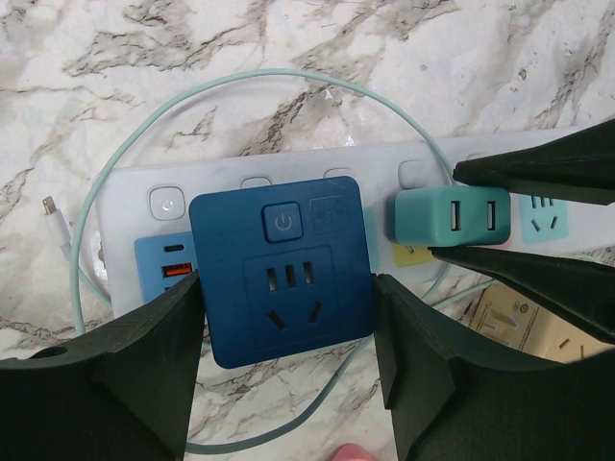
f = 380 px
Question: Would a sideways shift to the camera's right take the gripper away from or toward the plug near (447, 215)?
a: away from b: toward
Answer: b: toward

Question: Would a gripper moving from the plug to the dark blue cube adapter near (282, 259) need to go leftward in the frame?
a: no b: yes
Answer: b: yes

